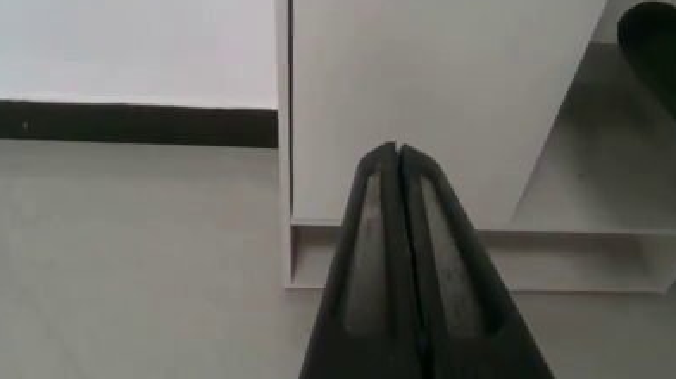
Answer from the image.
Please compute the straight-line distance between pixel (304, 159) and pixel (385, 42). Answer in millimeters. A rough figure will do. about 131 mm
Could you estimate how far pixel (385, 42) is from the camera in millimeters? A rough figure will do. about 415 mm
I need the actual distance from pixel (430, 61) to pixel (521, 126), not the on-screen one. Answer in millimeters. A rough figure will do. about 99 mm
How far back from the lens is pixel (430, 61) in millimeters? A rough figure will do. about 424 mm
